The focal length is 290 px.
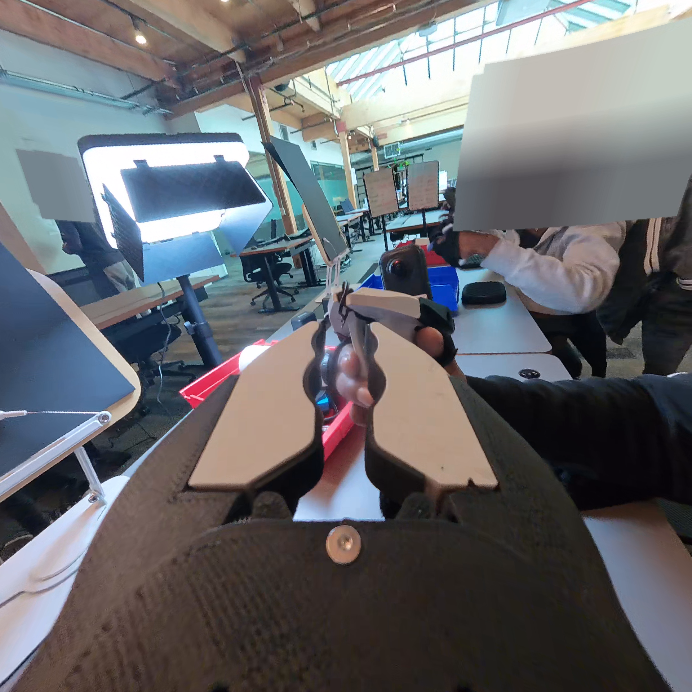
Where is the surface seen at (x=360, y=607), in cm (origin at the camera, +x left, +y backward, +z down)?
(-0.2, -4.3, 3.9)

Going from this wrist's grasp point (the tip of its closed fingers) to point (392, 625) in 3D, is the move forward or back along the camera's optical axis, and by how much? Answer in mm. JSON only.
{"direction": "back", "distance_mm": 103}

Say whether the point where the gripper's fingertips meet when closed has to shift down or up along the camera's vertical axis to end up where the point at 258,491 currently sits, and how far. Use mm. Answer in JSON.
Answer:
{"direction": "down", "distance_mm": 41}

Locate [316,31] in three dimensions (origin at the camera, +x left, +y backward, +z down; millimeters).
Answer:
(403, -3987, -4324)

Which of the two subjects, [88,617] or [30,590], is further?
[30,590]

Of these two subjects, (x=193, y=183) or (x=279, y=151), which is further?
(x=279, y=151)

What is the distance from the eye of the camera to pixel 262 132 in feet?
15.853

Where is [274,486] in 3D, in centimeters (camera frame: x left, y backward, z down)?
(1.6, -6.6, 3.2)

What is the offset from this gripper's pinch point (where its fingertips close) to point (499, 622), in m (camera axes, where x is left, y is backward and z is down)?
(-0.022, 0.102, 0.049)

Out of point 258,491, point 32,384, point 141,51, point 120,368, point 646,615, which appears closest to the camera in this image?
point 258,491

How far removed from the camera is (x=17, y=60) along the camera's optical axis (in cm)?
329.0

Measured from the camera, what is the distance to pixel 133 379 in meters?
0.433

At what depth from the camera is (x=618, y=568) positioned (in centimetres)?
27.3

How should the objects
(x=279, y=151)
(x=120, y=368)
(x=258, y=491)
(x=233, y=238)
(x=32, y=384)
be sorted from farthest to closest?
(x=279, y=151) → (x=233, y=238) → (x=120, y=368) → (x=32, y=384) → (x=258, y=491)

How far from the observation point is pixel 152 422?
192.5 centimetres

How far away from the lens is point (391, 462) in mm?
68

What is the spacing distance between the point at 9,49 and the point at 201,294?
414.1 centimetres

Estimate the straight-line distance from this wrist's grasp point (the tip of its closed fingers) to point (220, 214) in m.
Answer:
0.582

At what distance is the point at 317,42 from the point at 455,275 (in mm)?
4981

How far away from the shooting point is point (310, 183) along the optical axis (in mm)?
1125

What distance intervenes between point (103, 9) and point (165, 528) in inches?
221.71

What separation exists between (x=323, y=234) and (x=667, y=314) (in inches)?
40.88

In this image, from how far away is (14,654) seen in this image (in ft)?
0.974

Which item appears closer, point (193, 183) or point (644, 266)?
point (193, 183)

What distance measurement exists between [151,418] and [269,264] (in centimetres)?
233.5

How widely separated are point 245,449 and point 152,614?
0.103 feet

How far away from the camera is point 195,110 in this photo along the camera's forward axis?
4.948 m
